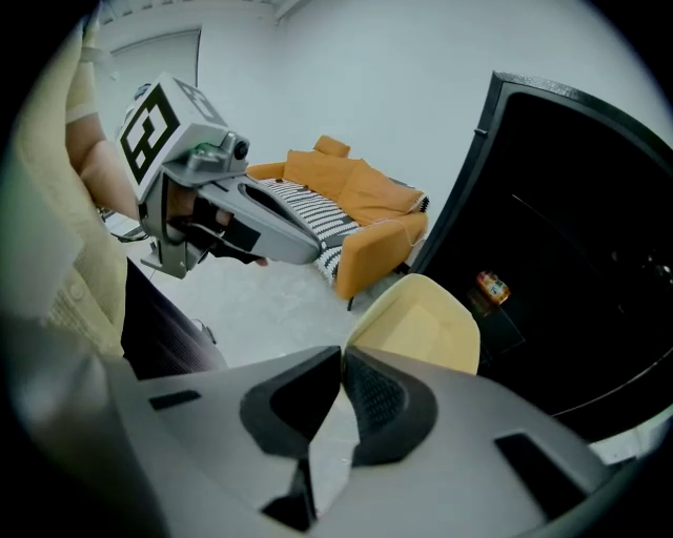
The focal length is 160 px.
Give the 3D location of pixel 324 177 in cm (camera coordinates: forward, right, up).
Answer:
(118.8, -11.6, 74.7)

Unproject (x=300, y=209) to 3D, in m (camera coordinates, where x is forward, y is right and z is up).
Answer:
(1.055, -0.269, 0.411)

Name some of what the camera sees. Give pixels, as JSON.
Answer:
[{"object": "container", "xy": [421, 327]}]

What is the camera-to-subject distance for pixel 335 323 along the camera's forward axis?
907 millimetres

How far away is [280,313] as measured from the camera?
903mm

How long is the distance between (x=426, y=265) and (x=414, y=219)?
0.664 meters

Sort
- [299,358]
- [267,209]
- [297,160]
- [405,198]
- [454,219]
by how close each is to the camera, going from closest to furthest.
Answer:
1. [299,358]
2. [267,209]
3. [454,219]
4. [405,198]
5. [297,160]

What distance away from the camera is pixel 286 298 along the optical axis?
0.980 meters

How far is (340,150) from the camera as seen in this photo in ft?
3.721

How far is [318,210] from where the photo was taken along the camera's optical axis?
1063 mm

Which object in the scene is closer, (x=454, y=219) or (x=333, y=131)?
(x=454, y=219)

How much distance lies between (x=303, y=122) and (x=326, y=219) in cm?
123.8

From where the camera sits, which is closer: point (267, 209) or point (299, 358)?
point (299, 358)

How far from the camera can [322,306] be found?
0.976 m

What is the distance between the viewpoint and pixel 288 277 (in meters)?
1.097

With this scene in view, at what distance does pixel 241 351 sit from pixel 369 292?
2.844 ft

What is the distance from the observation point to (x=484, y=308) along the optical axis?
381mm

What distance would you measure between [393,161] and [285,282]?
110.4 centimetres
